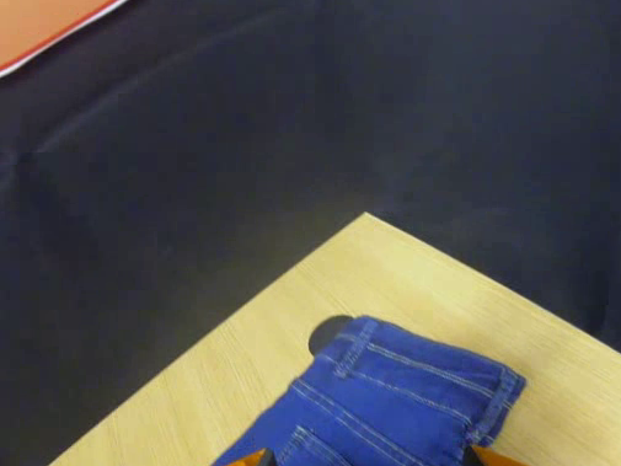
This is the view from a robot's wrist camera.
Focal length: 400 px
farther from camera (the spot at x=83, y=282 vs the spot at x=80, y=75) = spot at x=83, y=282
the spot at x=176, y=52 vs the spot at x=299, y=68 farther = spot at x=299, y=68
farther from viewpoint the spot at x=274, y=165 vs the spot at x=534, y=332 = spot at x=274, y=165
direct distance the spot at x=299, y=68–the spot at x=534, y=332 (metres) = 0.379
